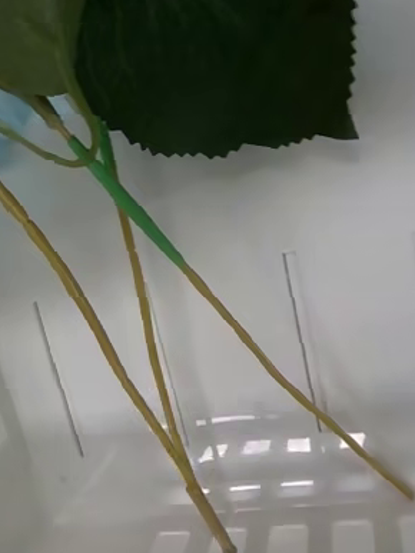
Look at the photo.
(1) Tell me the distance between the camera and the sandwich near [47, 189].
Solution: I don't see any sandwich in this image.
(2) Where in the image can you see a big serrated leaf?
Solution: [228, 12]
